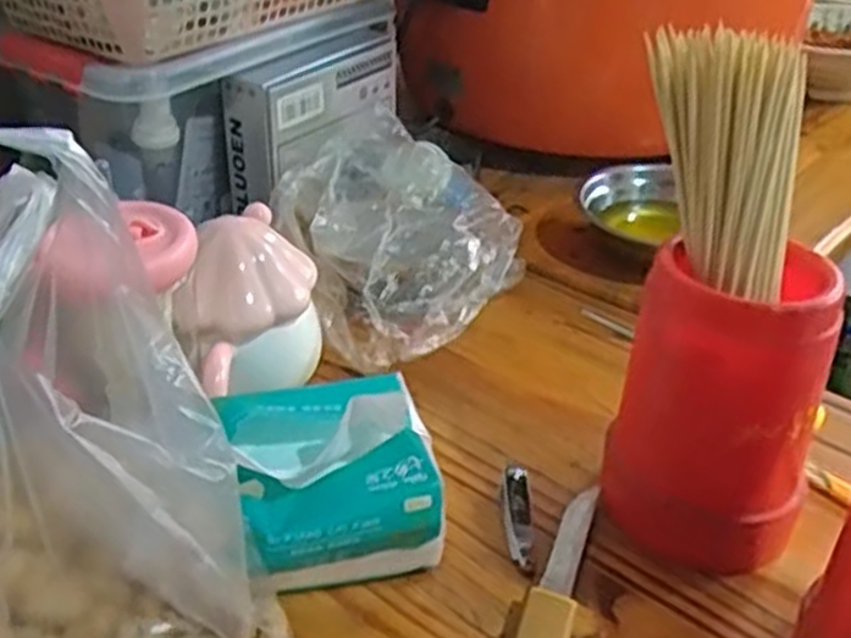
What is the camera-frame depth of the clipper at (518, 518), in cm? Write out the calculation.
Edges: (516, 464), (522, 572)
Actual size across the line of sight ≈ 5.7 cm
Apparent size = √((522 − 516)² + (572 − 464)²) = 108 px
Focal length ≈ 900 px
Depth = focal length × actual size ÷ apparent size = 900 × 5.7 ÷ 108 = 47.5 cm
